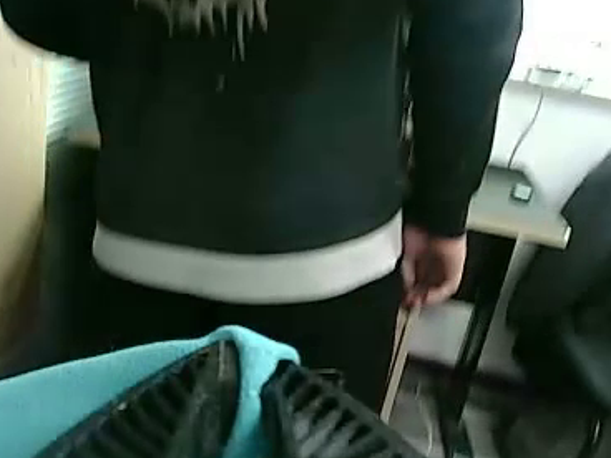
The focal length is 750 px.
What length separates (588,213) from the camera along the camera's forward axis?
2285mm

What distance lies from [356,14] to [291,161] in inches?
5.93

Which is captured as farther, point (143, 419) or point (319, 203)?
point (319, 203)

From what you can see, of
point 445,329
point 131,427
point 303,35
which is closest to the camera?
point 131,427

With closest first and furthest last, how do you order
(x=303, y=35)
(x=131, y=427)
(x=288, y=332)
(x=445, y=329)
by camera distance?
1. (x=131, y=427)
2. (x=303, y=35)
3. (x=288, y=332)
4. (x=445, y=329)

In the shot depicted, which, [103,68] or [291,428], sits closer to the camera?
[291,428]

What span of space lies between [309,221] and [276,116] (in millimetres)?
115

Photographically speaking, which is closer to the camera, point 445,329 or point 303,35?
point 303,35

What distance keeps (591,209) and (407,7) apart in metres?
1.754

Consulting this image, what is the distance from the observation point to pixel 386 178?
794 millimetres

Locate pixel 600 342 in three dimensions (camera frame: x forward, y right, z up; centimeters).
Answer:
(217.0, 84.7, -32.8)

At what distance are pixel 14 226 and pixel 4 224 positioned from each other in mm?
41

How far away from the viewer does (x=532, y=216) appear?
6.738 ft

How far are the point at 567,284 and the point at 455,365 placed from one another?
1.396 ft

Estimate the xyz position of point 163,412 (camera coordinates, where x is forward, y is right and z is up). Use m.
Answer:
(0.112, -0.021, -0.028)

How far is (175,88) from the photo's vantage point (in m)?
0.733

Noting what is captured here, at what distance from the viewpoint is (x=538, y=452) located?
2144 mm

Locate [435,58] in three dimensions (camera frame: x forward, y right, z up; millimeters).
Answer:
(714, 122, 160)

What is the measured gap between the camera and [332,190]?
2.492ft

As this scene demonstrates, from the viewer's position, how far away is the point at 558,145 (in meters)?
2.464

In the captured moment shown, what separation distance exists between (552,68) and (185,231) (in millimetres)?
1961

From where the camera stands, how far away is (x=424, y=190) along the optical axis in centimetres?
81.2

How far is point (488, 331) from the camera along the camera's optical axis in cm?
236.4
